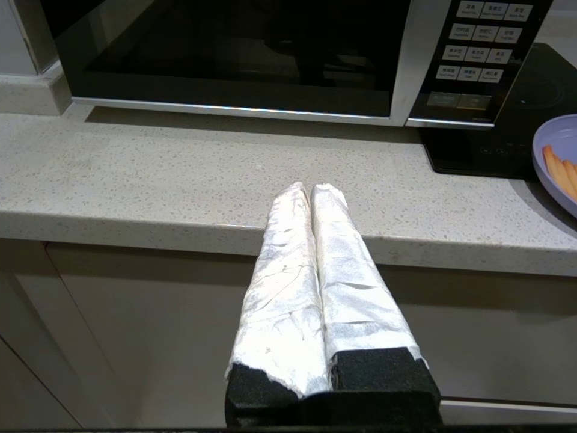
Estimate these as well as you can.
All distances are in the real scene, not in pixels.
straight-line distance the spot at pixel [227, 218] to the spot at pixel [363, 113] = 19.5 cm.
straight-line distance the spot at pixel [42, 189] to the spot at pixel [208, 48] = 21.6 cm.
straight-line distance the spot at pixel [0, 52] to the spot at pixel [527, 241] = 58.8 cm.
